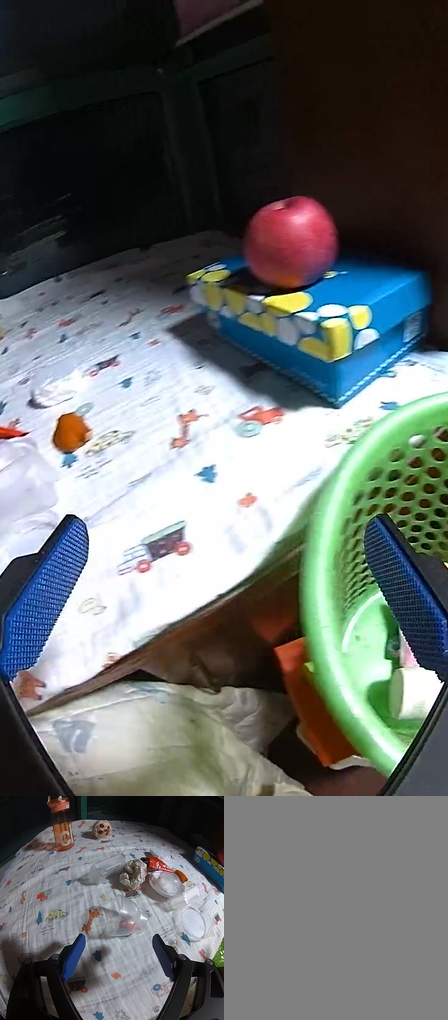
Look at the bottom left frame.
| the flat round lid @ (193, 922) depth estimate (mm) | 188 |
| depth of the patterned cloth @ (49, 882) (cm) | 24.0 |
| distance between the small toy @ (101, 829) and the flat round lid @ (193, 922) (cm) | 43.4 |
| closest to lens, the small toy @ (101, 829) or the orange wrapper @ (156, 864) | orange wrapper |
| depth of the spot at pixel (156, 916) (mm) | 198 |
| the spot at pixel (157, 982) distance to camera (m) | 0.128 |
